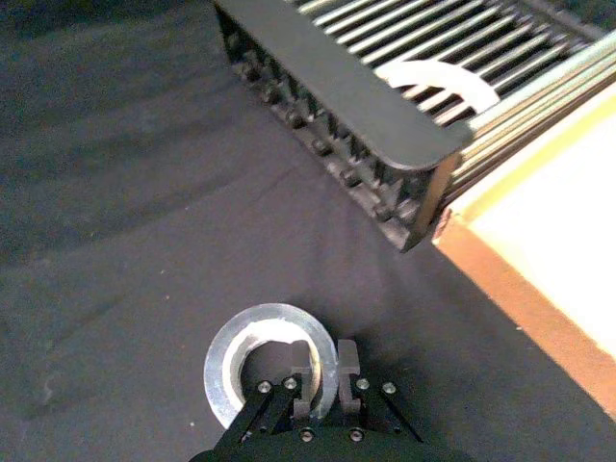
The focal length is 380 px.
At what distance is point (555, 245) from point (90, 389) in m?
0.26

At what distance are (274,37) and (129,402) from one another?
19.8 centimetres

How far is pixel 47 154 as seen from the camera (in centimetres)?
27.9

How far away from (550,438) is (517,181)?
13.9 centimetres

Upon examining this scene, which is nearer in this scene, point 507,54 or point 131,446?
point 131,446

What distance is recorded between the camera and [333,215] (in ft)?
0.77

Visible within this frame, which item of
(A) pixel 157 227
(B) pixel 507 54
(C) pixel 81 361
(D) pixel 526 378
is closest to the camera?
(D) pixel 526 378

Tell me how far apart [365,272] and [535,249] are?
9.6cm

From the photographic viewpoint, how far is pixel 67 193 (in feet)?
0.85

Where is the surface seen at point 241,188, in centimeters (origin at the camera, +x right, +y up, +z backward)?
(-4.5, 3.2, -25.0)

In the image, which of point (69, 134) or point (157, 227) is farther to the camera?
point (69, 134)

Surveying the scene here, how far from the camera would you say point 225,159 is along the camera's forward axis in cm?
26.2

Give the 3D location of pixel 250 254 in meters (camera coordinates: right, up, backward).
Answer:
(-0.035, -0.011, -0.226)

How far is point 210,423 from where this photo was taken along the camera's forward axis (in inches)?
7.22

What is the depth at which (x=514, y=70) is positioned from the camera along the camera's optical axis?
10.89 inches

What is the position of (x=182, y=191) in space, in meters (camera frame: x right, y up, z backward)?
(-0.085, 0.030, -0.252)

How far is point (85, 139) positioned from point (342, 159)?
198 millimetres

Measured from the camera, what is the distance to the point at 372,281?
21.2 centimetres

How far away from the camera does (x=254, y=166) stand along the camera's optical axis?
0.26 m

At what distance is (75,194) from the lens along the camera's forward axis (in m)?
0.26

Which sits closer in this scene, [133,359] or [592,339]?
[592,339]

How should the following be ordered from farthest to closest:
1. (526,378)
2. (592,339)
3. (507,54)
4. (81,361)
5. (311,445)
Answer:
(507,54) > (81,361) > (526,378) > (592,339) > (311,445)

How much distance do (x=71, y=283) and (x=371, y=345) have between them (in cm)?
18.0
